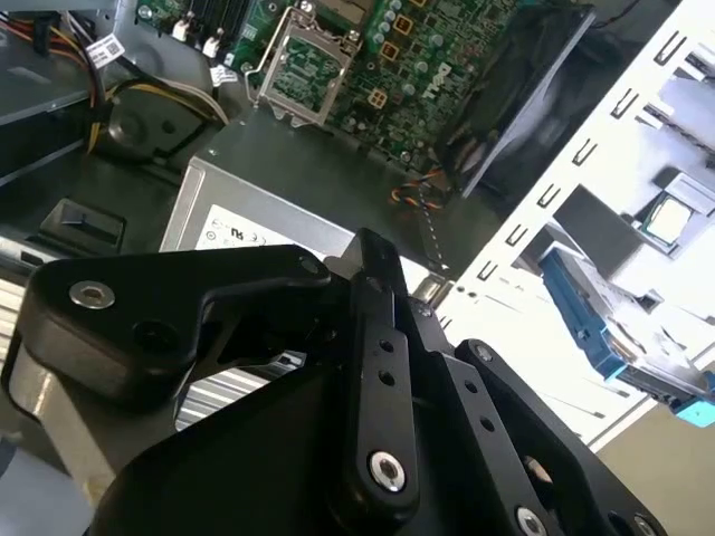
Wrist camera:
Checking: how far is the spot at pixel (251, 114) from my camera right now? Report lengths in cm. around 28.4cm
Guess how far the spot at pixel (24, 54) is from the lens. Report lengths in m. around 0.276m
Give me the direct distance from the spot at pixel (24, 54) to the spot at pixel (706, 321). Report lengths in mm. around 621mm
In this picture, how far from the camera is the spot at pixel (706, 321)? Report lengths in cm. around 44.6cm
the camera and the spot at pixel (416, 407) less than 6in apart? yes
